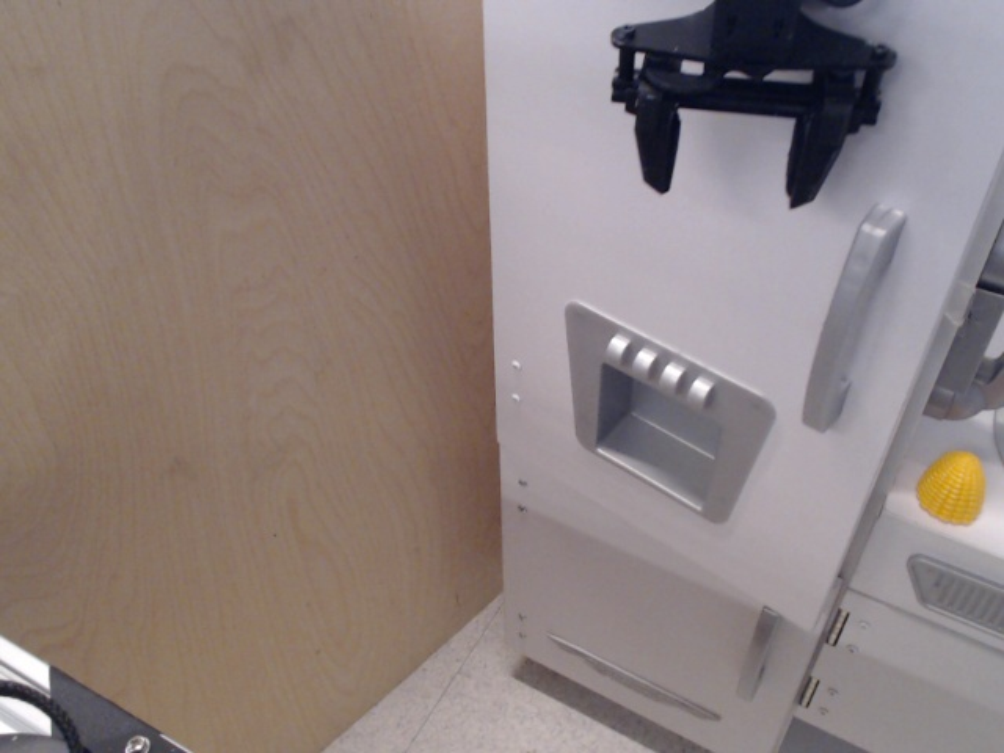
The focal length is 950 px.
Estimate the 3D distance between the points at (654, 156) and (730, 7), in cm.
6.9
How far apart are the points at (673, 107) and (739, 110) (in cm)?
2.7
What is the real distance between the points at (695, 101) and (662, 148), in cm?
2.2
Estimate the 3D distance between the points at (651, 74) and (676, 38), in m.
0.02
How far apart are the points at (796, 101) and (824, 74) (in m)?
0.02
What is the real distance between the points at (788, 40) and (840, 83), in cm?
3.2
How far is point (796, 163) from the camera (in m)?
0.39
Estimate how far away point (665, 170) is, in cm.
39.3
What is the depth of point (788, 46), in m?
0.34
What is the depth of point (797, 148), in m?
0.39
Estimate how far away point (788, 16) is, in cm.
33.2
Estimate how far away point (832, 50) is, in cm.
35.1
